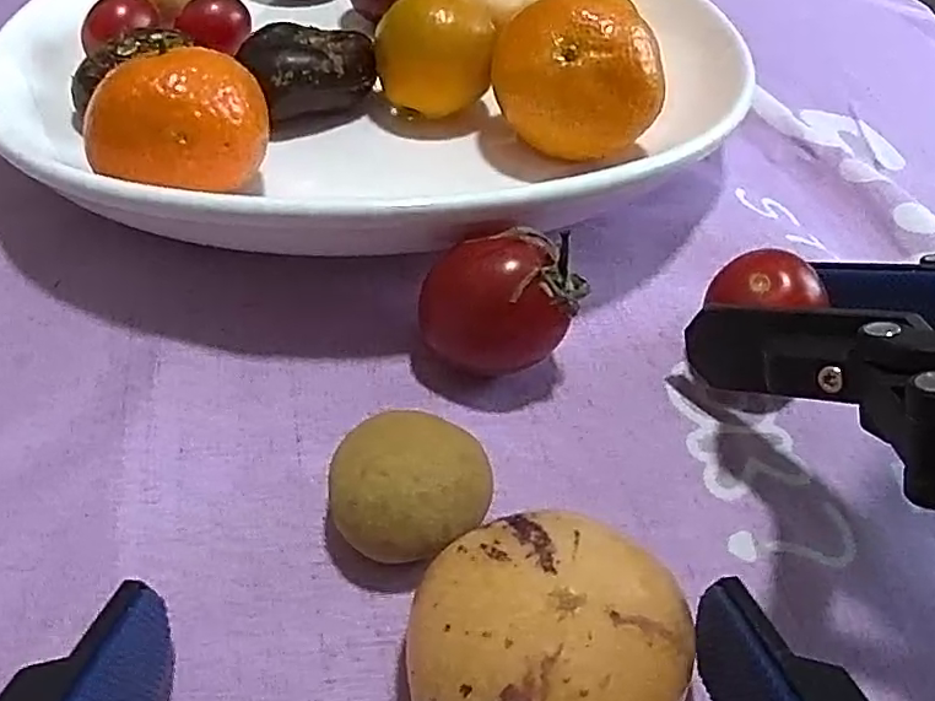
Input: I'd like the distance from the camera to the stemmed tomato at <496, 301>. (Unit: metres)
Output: From where the picture was taken, the stemmed tomato at <496, 301> is about 0.147 m away.
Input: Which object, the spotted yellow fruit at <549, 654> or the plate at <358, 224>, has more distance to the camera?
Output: For the spotted yellow fruit at <549, 654> versus the plate at <358, 224>, the deeper object is the plate.
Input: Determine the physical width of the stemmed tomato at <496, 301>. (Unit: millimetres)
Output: The breadth of the stemmed tomato at <496, 301> is about 35 mm.
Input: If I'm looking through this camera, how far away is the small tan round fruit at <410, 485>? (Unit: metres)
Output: The estimated depth of the small tan round fruit at <410, 485> from the camera is 0.124 m.
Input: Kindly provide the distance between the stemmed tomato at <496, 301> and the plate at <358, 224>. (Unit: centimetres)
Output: The actual distance between the stemmed tomato at <496, 301> and the plate at <358, 224> is close to 3.1 cm.
